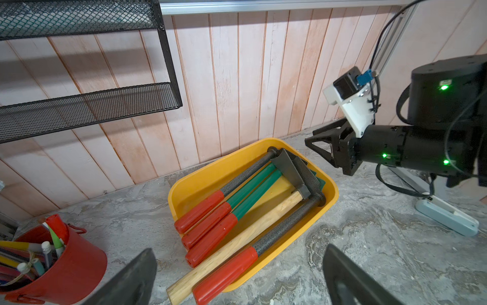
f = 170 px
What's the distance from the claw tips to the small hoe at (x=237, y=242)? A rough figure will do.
I estimate 22 centimetres.
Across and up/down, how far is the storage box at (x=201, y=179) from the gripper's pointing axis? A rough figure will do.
Move the gripper 10 centimetres left and 16 centimetres down.
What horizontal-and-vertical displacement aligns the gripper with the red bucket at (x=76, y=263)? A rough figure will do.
Move 27 centimetres left and 19 centimetres down.
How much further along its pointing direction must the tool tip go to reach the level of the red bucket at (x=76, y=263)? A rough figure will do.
Roughly 11 centimetres ahead of the tips.
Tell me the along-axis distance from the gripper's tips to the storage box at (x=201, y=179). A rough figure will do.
Close to 30 centimetres.
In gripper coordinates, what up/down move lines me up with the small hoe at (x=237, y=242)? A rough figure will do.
The TCP, moving up or down in the gripper's frame to center on the small hoe at (x=237, y=242), needs to go 17 centimetres down.
